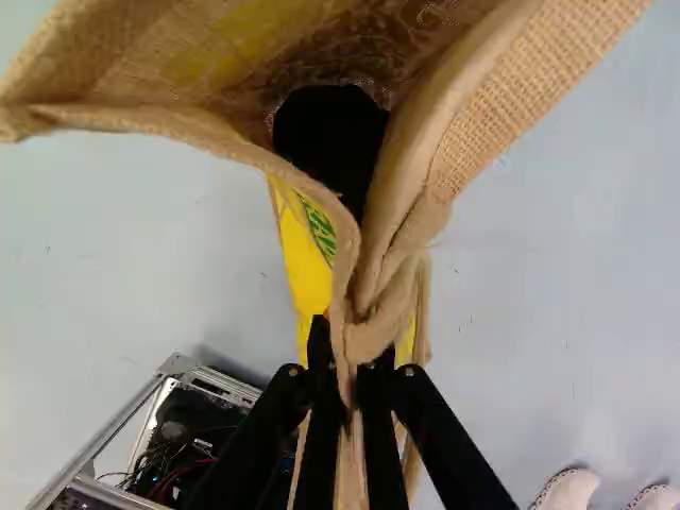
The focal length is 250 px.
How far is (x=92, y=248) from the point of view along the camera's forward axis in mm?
533

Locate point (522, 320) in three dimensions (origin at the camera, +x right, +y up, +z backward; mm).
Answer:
(413, -133, -607)

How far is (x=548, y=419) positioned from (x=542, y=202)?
23.92 inches

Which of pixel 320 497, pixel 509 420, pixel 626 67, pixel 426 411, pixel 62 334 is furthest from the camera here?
pixel 509 420

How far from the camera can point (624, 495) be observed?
0.823 m

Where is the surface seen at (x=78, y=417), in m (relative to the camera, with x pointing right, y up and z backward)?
(-0.734, -0.410, -0.653)

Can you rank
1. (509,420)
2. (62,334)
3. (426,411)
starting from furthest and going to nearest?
(509,420) → (62,334) → (426,411)

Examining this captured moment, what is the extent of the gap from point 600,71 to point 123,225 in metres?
0.998

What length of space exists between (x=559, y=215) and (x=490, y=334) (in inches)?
12.03

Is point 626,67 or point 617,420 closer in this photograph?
point 626,67

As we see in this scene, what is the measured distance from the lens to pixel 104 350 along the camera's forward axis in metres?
0.600

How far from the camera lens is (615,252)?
0.567 metres

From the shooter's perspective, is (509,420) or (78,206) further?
(509,420)

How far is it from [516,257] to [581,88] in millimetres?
344

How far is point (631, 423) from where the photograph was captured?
0.719 metres

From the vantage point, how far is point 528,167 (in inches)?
20.12

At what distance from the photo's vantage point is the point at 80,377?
619 mm

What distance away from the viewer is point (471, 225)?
0.542 meters

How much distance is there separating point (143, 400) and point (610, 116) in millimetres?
1030

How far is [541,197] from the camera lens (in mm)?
528

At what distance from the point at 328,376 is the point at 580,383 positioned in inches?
34.30

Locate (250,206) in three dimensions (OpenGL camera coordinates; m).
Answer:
(-0.205, 0.120, -0.520)
